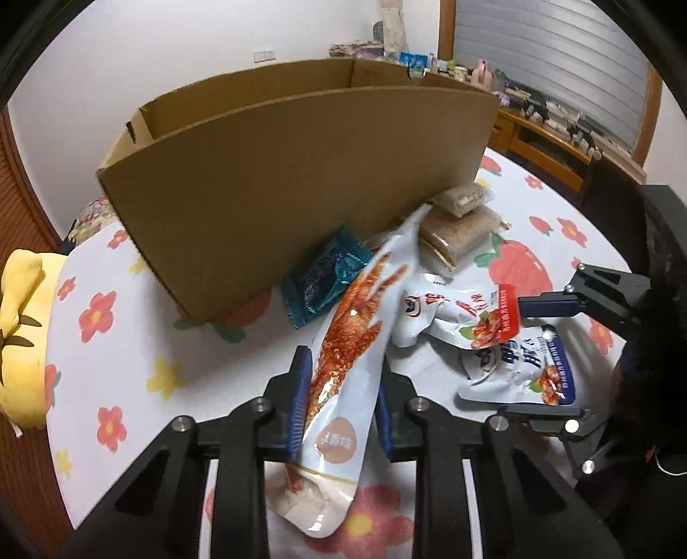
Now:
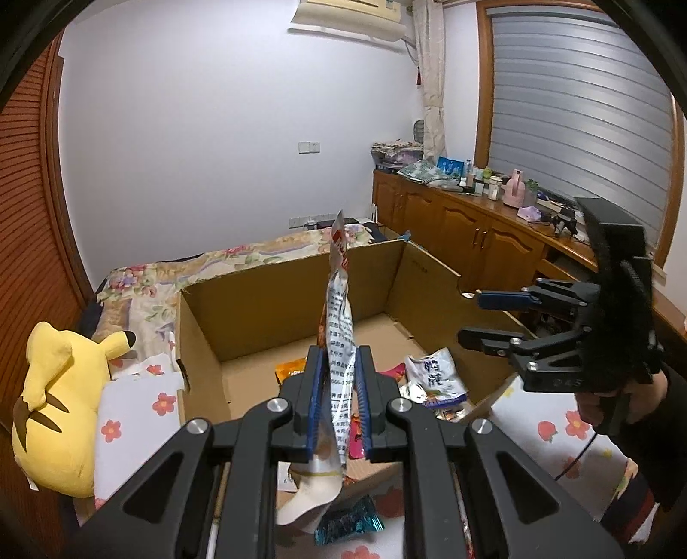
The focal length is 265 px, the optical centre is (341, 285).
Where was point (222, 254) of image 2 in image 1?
hidden
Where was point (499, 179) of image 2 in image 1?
[464, 69]
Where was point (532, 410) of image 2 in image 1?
[518, 205]
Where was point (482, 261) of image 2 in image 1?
hidden
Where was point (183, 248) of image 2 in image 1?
hidden
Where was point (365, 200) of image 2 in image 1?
hidden
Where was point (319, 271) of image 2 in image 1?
[270, 80]
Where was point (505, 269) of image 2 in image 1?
hidden
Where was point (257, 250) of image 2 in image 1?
hidden
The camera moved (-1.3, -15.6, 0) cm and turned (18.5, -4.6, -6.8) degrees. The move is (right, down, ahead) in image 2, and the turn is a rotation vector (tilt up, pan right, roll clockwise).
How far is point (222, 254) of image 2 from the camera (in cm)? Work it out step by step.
In image 1: hidden, so can't triangulate
Estimated depth ~ 116.5 cm
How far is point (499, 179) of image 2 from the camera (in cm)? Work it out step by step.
In image 1: (464, 69)
Lens distortion: too large to triangulate
Estimated depth ~ 137.4 cm
